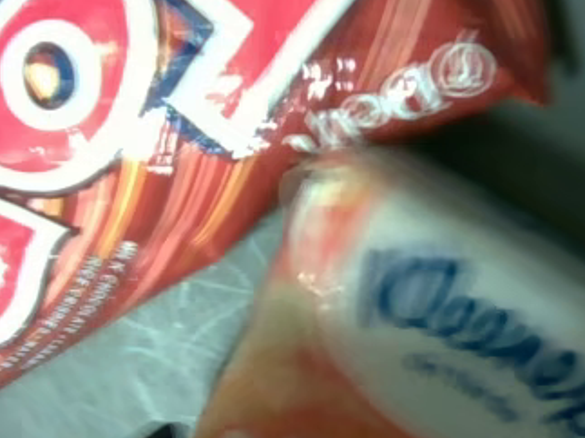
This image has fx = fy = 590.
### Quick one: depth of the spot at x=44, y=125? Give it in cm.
7.8

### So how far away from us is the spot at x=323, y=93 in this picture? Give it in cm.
6.8

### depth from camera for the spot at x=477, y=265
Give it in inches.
2.2

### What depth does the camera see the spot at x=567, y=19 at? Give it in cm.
7.7

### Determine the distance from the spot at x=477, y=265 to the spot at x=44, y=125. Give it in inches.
2.2

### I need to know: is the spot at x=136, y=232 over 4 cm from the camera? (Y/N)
Y.

